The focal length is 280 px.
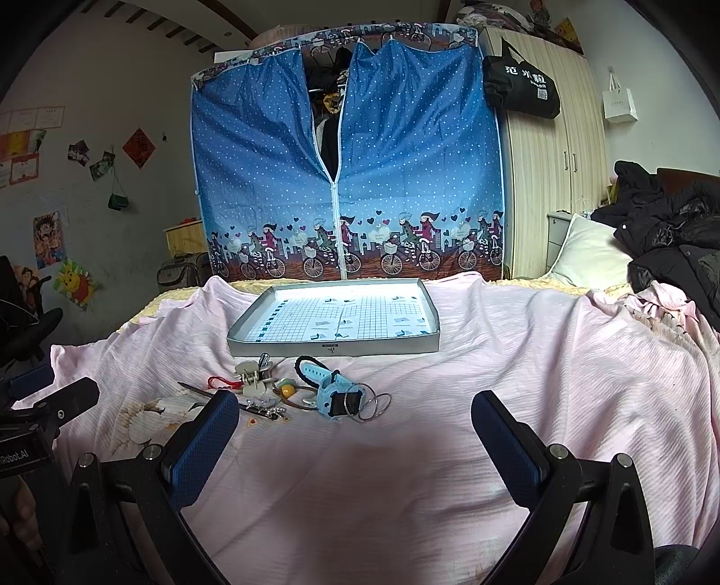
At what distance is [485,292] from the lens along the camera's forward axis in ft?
1.766

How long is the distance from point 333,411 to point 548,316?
408mm

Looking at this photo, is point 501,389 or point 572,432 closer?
point 572,432

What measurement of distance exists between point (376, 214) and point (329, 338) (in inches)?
32.51

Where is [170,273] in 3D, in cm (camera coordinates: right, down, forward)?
(-107.2, -23.3, 133.6)

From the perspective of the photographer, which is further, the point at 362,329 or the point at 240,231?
the point at 240,231

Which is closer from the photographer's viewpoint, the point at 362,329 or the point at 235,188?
the point at 362,329

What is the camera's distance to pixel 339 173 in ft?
3.643

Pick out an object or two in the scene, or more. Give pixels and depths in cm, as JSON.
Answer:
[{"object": "pink sheet", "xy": [518, 383], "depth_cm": 29.2}]

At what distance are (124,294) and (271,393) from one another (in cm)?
228.8

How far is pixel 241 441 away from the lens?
23.2 cm

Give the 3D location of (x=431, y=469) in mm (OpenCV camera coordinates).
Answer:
(66, 136, 208)

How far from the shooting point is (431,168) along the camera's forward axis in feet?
3.351

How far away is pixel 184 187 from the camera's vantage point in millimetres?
2264

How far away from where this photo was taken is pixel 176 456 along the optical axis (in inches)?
2.37

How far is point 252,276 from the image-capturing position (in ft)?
4.423

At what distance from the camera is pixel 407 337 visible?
391 mm

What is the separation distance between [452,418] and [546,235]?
1.299 metres
